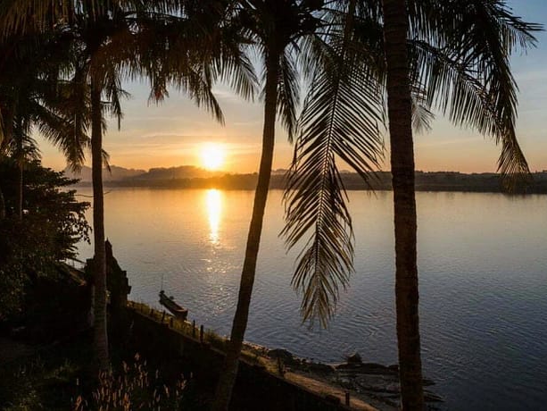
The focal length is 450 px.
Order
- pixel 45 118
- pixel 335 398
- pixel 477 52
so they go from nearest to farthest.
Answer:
pixel 477 52, pixel 335 398, pixel 45 118

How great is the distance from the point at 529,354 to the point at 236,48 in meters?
24.1

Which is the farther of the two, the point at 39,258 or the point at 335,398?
the point at 39,258

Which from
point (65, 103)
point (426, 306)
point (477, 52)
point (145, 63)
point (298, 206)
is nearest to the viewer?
point (298, 206)

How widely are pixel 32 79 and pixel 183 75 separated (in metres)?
4.81

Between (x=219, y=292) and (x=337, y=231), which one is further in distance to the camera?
(x=219, y=292)

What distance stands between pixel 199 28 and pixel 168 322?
10692 millimetres

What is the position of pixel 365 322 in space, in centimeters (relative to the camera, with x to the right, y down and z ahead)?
(607, 775, 2971)

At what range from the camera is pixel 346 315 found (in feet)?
103

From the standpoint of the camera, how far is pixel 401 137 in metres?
4.43

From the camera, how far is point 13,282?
12.1 m

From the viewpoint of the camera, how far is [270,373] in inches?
405

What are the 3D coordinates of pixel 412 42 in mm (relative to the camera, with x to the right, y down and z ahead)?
(2089, -2445, 6769)

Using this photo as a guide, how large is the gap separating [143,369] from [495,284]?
34353 millimetres

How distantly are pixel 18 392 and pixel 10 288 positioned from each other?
318cm

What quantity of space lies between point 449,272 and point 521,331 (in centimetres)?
1546

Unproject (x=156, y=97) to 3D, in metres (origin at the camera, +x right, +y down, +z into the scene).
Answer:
(-2.05, -1.88, 7.79)

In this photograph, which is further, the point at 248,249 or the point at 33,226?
the point at 33,226

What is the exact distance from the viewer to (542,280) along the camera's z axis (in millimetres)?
38694

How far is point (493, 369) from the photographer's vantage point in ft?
75.3

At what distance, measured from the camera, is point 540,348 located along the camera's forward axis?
24.9 metres

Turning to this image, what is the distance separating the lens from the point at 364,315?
31.1 metres

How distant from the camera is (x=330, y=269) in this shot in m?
5.36
